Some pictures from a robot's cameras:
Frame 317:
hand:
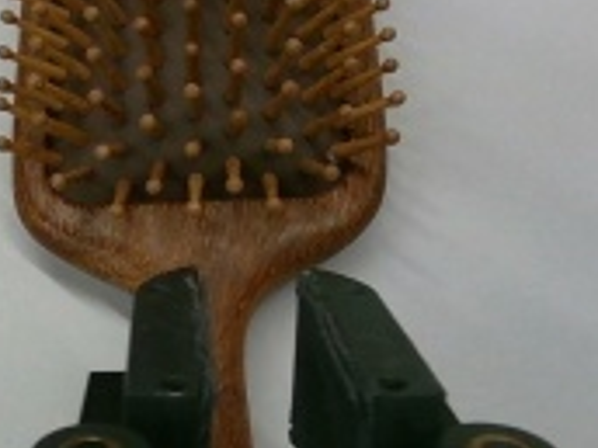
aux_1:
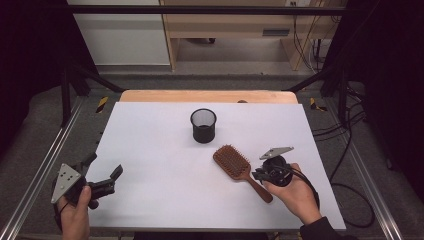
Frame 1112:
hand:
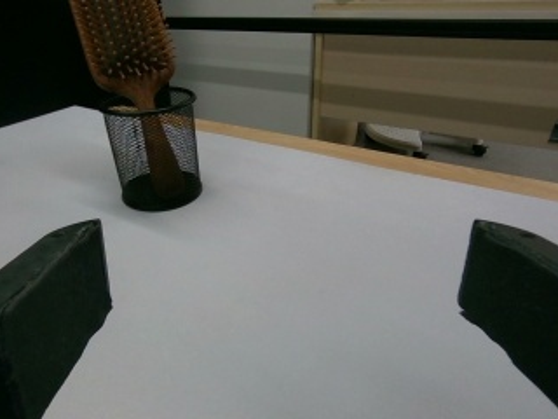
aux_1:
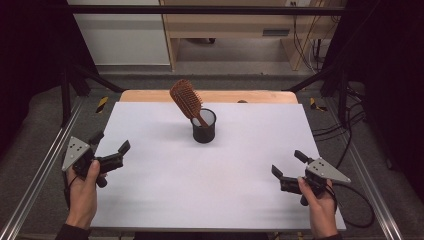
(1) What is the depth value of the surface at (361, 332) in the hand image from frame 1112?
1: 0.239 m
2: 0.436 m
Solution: 1: 0.239 m
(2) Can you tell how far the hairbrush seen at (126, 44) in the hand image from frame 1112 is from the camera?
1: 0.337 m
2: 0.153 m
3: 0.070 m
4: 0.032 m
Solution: 1: 0.337 m
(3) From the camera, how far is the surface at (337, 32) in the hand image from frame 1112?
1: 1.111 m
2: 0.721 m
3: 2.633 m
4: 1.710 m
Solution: 1: 1.111 m
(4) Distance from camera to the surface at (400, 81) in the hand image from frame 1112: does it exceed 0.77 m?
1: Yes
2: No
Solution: 1: Yes
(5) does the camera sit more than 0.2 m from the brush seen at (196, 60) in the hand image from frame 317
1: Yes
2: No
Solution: 2: No
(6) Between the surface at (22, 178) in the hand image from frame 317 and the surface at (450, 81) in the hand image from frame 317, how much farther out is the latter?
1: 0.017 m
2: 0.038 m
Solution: 2: 0.038 m
